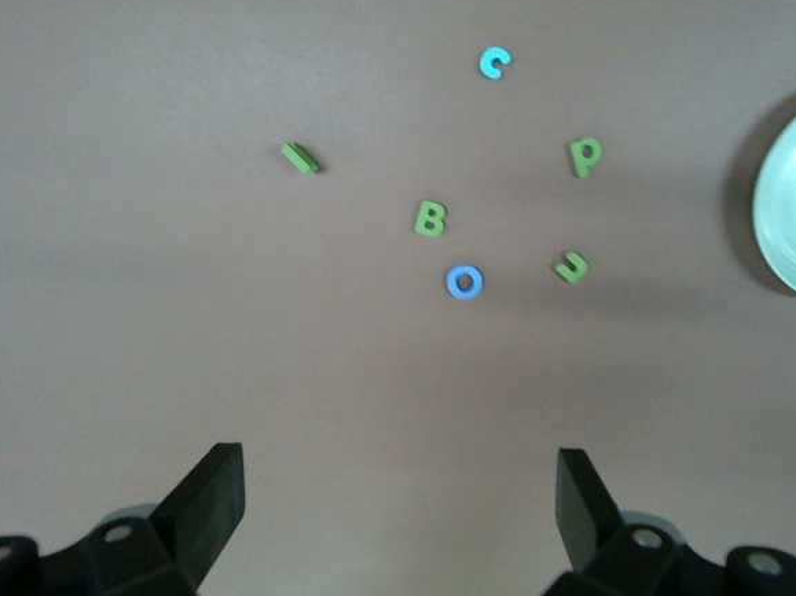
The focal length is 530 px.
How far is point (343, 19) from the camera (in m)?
0.453
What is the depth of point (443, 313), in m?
0.518
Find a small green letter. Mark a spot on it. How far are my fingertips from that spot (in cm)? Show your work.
Where the fingertips would meet: pixel (401, 473), depth ≈ 16.4 cm
Small green letter: pixel (432, 212), depth ≈ 49.1 cm
Ahead = object depth - fingertip depth = 49.1 - 16.4 = 32.7 cm
Right of the fingertips ≈ 0.8 cm
Down from the fingertips ≈ -11.8 cm
Total distance = √(ahead² + right² + down²) = √(32.7² + 0.8² + (-11.8)²) = 34.8 cm
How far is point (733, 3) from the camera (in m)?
0.440
